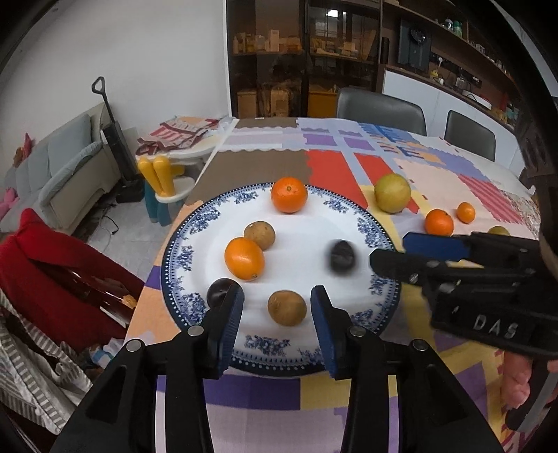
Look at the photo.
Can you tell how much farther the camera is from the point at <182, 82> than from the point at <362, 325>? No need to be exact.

approximately 39 inches

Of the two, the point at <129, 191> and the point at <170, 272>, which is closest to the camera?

the point at <170, 272>

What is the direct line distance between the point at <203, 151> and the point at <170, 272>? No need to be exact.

approximately 39 inches

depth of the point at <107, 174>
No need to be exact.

approximately 54 inches

